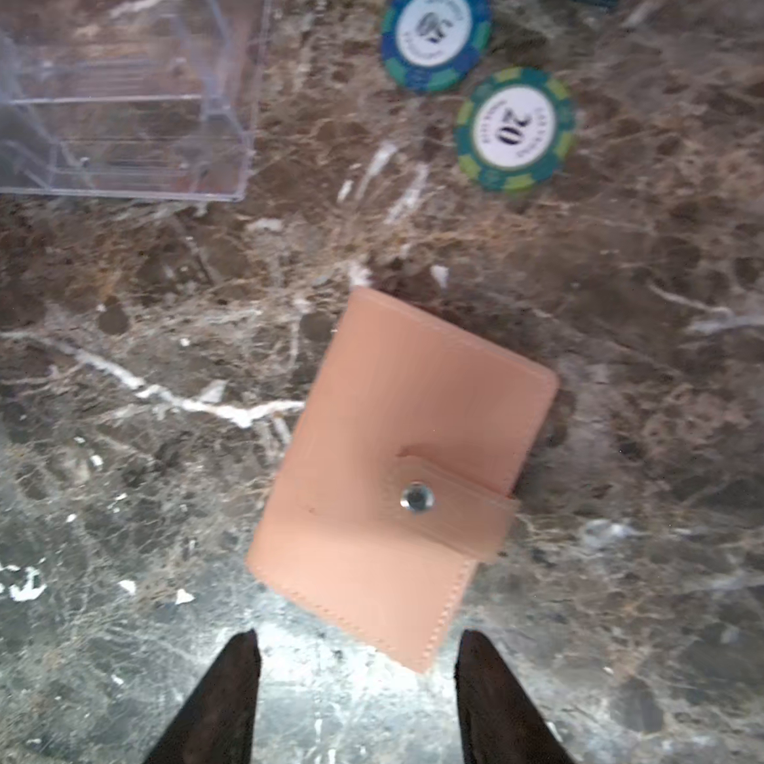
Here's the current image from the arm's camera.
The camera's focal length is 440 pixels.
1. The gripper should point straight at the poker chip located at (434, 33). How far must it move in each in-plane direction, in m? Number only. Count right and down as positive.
(0.033, -0.129)
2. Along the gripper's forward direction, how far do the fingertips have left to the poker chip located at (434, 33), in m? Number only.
0.141
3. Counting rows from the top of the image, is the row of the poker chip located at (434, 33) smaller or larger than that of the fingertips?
smaller
